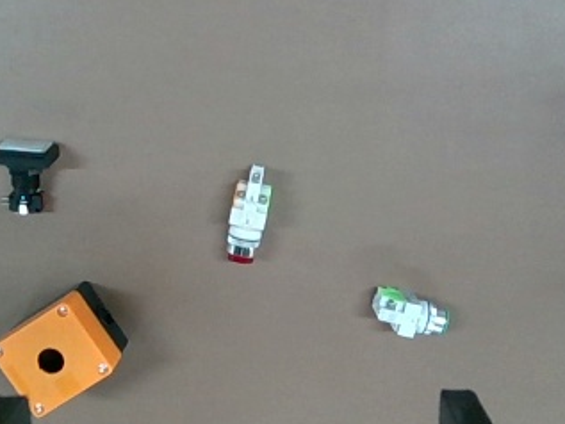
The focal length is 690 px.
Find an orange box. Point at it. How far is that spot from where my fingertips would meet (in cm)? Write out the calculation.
Where the fingertips would meet: pixel (240, 409), depth ~ 16.4 cm
Orange box: pixel (70, 346), depth ~ 56.1 cm
Forward = object depth - fingertip depth = 56.1 - 16.4 = 39.7 cm
Right of the fingertips ~ -16.3 cm
Down from the fingertips ~ 9.9 cm
Straight-line distance = sqrt(forward**2 + right**2 + down**2) = sqrt(39.7**2 + (-16.3)**2 + 9.9**2) = 44.0 cm
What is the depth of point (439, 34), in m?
0.597
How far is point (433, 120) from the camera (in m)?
0.605
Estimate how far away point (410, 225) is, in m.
0.616
